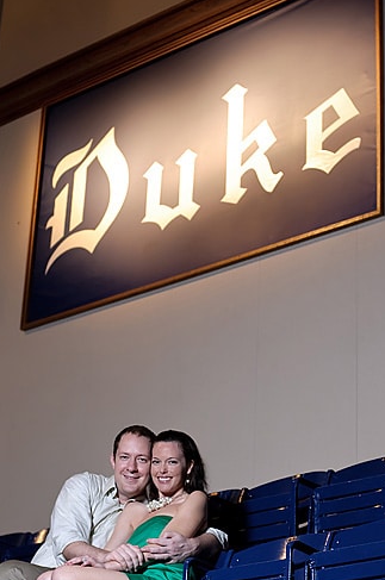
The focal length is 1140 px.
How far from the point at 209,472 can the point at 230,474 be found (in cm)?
16

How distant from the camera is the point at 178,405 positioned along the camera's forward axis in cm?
668

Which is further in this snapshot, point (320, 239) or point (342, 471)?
point (320, 239)

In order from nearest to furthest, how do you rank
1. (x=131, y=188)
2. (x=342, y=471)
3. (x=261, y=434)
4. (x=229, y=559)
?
(x=229, y=559) < (x=342, y=471) < (x=261, y=434) < (x=131, y=188)

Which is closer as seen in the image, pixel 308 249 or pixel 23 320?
pixel 308 249

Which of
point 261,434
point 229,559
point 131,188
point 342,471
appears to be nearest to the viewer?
point 229,559

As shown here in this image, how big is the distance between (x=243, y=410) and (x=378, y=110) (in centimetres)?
182

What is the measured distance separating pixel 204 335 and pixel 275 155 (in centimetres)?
113

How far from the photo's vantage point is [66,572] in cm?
389

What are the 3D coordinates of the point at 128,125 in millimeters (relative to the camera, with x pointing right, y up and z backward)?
(-428, 1094, -7642)

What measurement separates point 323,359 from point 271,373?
1.16 ft

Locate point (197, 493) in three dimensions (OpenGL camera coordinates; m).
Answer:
(0.02, -0.79, -4.39)

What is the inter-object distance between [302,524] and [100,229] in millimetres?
3011

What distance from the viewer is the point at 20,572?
4.31 m

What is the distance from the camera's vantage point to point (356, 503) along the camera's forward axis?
469 cm

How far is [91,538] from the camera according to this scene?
4.84 meters

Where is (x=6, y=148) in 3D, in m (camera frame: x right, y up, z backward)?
(-1.37, 1.04, -8.48)

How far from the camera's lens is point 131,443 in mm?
4802

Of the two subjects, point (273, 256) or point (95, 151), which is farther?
point (95, 151)

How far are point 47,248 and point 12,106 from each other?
135cm

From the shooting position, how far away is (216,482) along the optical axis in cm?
631

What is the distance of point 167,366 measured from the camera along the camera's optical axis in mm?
6829

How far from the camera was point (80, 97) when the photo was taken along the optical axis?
8068 mm
